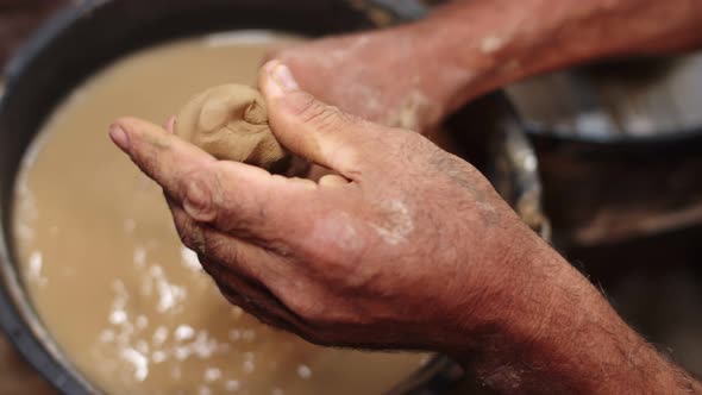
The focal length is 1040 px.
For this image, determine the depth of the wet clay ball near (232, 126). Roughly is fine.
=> 16 inches.
